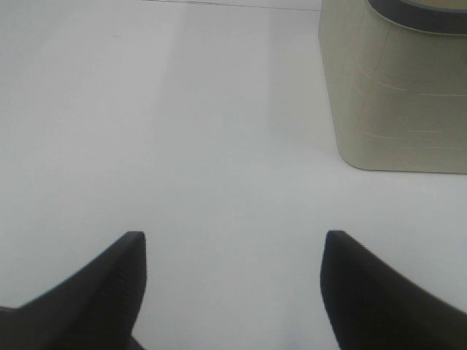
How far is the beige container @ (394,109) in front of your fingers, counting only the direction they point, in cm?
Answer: 24.4 centimetres
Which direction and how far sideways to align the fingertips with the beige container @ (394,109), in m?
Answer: right: 0.160 metres
